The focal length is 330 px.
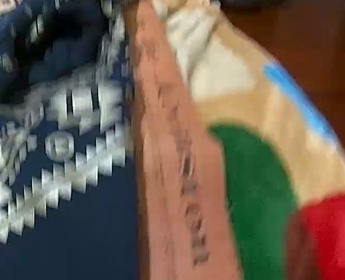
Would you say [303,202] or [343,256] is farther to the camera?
[303,202]

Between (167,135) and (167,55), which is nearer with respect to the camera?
(167,135)

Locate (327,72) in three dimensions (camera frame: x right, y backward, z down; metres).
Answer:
(0.642, -1.213, -0.304)

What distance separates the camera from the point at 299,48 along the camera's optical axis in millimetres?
1289

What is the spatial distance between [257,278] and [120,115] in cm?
10.3

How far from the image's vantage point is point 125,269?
0.12 m

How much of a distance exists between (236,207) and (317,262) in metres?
0.05

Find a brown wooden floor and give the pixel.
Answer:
(314, 34)

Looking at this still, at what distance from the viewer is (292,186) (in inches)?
7.17

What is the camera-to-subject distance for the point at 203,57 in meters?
0.28

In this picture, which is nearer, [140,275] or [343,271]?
[140,275]

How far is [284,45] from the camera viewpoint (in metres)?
1.29

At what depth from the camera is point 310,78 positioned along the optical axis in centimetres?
116.9

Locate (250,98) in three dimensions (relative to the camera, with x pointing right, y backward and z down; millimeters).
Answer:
(60, -244, -33)

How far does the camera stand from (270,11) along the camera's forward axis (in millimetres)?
1454

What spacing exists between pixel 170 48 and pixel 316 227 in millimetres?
162

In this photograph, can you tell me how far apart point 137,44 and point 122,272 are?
0.17 metres

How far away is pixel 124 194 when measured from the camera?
5.44 inches
